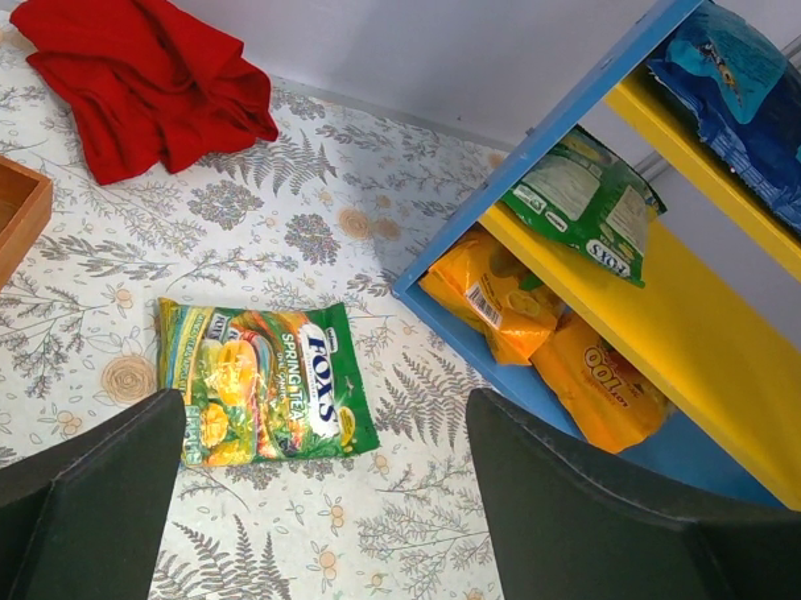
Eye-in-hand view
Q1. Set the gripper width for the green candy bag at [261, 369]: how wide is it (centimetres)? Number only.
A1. 16.5

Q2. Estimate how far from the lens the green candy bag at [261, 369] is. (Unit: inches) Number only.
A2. 17.3

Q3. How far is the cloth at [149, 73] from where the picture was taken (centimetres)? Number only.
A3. 50.3

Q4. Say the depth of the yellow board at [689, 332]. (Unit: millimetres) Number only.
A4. 510

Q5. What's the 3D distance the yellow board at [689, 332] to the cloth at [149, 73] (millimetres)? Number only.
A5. 539

